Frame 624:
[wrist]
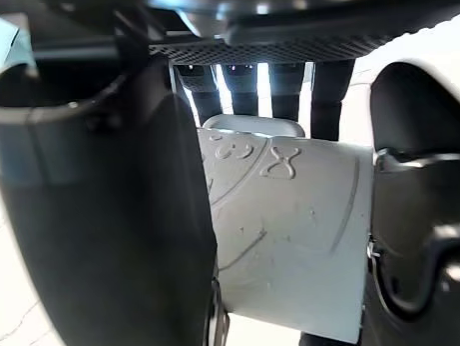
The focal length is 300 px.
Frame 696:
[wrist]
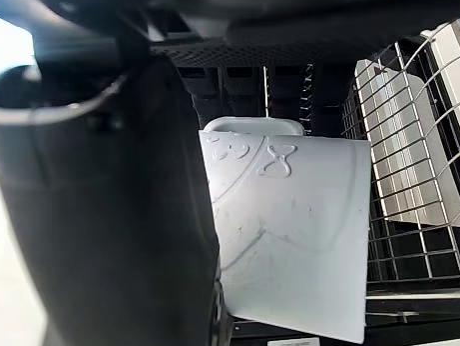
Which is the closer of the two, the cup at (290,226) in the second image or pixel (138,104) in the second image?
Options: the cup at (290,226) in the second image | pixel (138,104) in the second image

pixel (138,104) in the second image

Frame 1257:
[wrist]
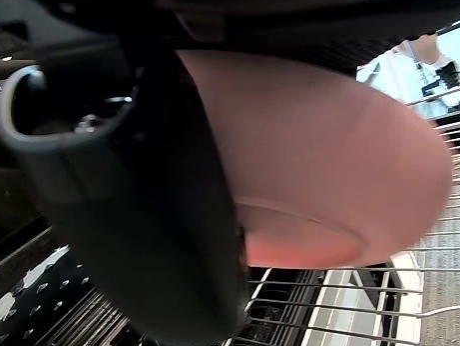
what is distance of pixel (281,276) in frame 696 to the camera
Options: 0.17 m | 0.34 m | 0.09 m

0.09 m

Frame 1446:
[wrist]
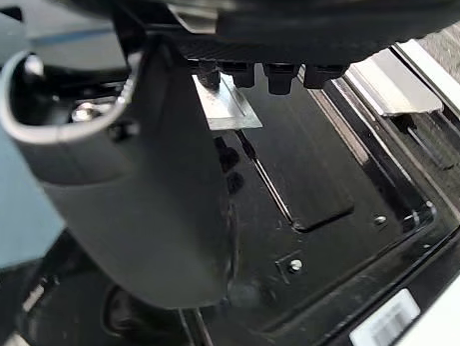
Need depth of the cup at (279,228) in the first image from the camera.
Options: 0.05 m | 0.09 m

0.09 m

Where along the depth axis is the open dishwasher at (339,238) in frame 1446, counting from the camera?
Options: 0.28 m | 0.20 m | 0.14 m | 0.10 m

0.20 m

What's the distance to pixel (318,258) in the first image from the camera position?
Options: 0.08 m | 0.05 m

0.08 m

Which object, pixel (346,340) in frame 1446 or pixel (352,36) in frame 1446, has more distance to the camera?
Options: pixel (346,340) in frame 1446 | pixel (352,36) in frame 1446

pixel (346,340) in frame 1446

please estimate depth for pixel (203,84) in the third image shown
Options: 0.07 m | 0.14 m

0.07 m

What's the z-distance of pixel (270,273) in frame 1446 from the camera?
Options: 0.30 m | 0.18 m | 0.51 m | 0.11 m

0.18 m

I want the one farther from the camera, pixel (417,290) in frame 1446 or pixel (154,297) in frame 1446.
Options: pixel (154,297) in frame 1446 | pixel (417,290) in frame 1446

pixel (417,290) in frame 1446

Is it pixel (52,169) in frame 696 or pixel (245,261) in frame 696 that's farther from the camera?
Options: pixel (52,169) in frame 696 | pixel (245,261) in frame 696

pixel (245,261) in frame 696

